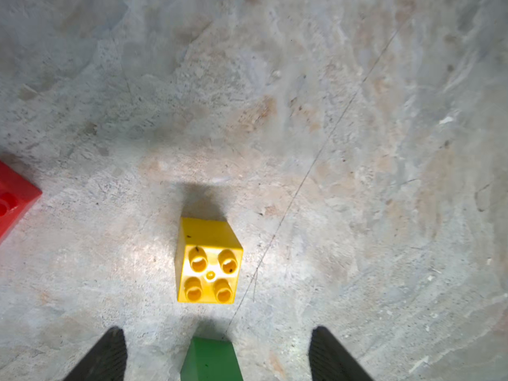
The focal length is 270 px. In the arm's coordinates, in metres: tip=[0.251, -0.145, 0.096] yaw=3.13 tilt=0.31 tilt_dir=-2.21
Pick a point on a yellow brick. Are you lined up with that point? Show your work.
Yellow brick: at (209, 250)
Where the gripper would land: (199, 265)
Offset right in the image ≈ 0.006 m
Offset up in the image ≈ 0.005 m
Image right, in the arm's axes = (cos(yaw), sin(yaw)) = (cos(3.13), sin(3.13)) = (-1.000, 0.012)
Image up, in the arm's axes = (-sin(yaw), cos(yaw)) = (-0.012, -1.000)
Move = offset right * image right + offset up * image up = 0.006 * (-1.000, 0.012) + 0.005 * (-0.012, -1.000) = (-0.006, -0.005) m
New position = tip + move = (0.251, -0.145) + (-0.006, -0.005) = (0.245, -0.150) m
Distance to move = sqrt((-0.006)^2 + (-0.005)^2) = 0.008 m
Lined up (within 0.02 m)? 0.008 < 0.02, so yes
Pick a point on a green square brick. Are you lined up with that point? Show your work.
Green square brick: at (212, 380)
Where the gripper would land: (199, 265)
Offset right in the image ≈ 0.008 m
Offset up in the image ≈ -0.081 m
Image right, in the arm's axes = (cos(yaw), sin(yaw)) = (cos(3.13), sin(3.13)) = (-1.000, 0.012)
Image up, in the arm's axes = (-sin(yaw), cos(yaw)) = (-0.012, -1.000)
Move = offset right * image right + offset up * image up = 0.008 * (-1.000, 0.012) + (-0.081) * (-0.012, -1.000) = (-0.007, 0.081) m
New position = tip + move = (0.251, -0.145) + (-0.007, 0.081) = (0.244, -0.064) m
Distance to move = sqrt((-0.007)^2 + 0.081^2) = 0.081 m
Lined up (within 0.02 m)? 0.081 >= 0.02, so no
